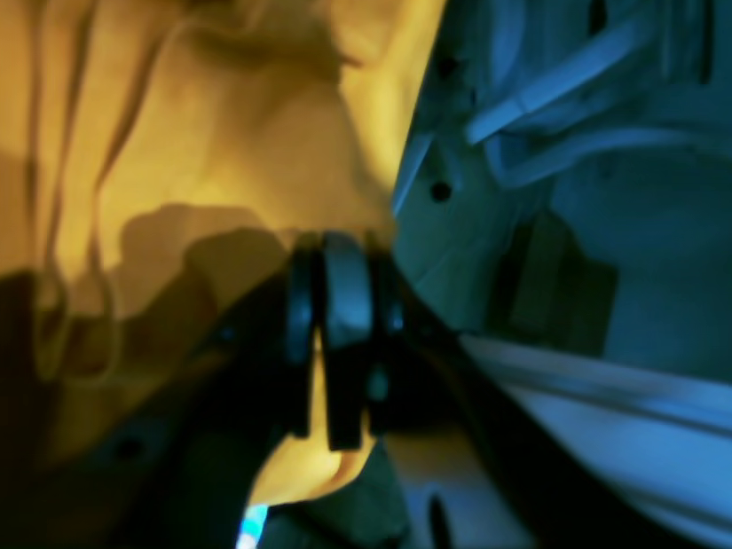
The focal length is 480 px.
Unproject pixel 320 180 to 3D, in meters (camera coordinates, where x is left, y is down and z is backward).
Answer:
(0.013, -0.027, -0.141)

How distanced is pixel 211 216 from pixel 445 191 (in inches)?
66.45

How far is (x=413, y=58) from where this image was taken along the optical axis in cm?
22.1

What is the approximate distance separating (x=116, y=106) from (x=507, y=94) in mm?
1113

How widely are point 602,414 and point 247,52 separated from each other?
0.591 feet

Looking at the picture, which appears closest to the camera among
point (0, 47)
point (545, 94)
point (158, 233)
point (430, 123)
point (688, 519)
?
point (0, 47)

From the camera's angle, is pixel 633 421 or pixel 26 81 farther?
pixel 633 421

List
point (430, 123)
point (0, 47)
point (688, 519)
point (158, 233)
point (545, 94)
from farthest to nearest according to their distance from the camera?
point (430, 123) > point (545, 94) > point (688, 519) > point (158, 233) > point (0, 47)

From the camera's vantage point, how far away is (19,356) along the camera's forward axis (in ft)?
0.322

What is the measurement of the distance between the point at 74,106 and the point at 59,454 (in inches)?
3.02

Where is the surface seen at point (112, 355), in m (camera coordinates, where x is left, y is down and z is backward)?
(0.059, 0.019, -0.108)

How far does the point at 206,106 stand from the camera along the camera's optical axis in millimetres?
116

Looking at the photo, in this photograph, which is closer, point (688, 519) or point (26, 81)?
point (26, 81)

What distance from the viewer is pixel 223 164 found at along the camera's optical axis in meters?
0.126

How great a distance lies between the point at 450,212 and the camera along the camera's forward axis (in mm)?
1789

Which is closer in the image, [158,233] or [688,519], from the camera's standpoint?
[158,233]

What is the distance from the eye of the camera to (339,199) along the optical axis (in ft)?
0.472

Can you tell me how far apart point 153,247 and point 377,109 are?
125mm

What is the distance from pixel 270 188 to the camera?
0.133 m

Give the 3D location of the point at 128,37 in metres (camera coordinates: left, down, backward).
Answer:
(0.050, -0.050, -0.101)

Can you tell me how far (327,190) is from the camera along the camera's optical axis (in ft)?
0.466

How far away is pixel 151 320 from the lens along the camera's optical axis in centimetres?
11.3

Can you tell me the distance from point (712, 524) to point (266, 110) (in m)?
0.196
